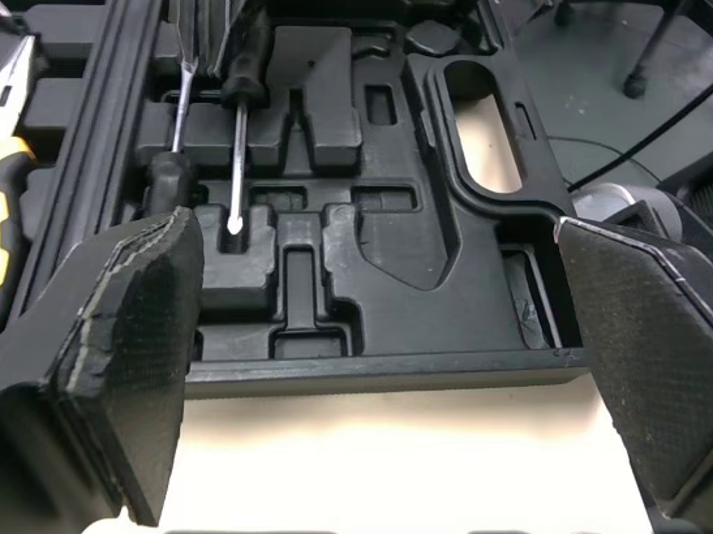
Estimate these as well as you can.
Question: Of the two, pixel (368,35) and pixel (219,21), which is closest to the camera?
Answer: Pixel (219,21).

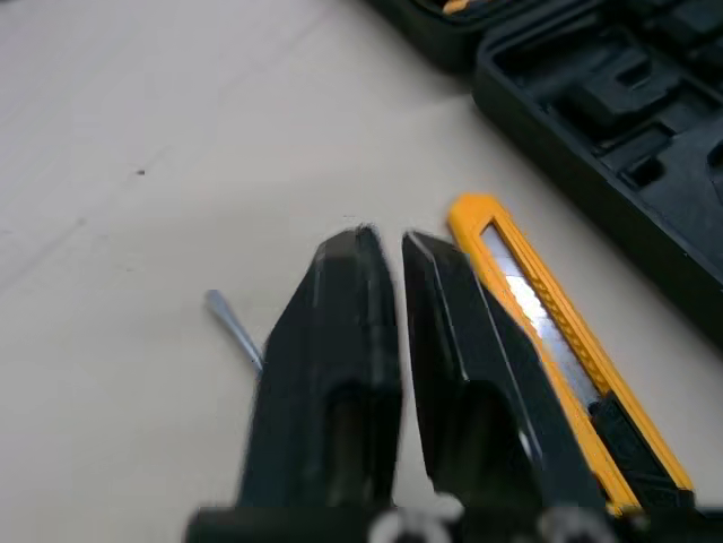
Question: Of the two, pixel (591,456) and pixel (475,327), which is closest to the camera?
Answer: Pixel (475,327).

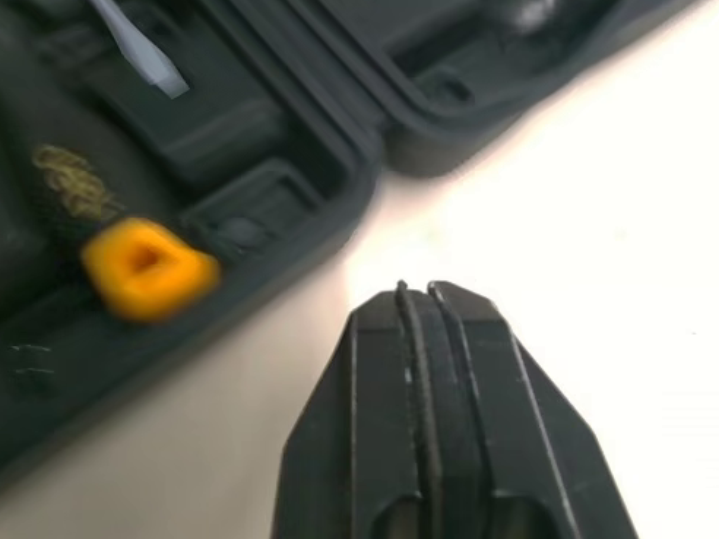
Question: Of the two, pixel (40,351) and pixel (642,339), which is closest to the camera?
Answer: Pixel (40,351).

